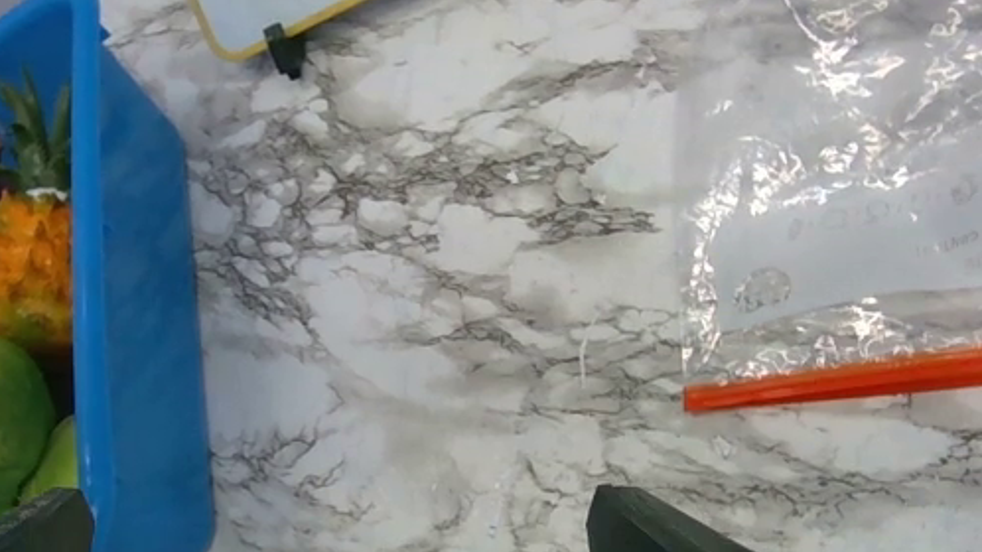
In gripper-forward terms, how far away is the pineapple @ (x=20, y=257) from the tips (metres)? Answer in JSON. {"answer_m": 0.289}
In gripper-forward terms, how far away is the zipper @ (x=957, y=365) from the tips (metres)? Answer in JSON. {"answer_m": 0.145}
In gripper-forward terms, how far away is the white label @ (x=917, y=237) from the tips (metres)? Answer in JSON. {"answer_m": 0.205}
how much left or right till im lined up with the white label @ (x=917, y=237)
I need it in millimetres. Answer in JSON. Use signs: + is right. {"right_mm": 243}
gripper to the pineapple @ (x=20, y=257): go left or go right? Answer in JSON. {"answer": "left"}
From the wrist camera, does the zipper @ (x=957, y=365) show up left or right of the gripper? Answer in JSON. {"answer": "right"}
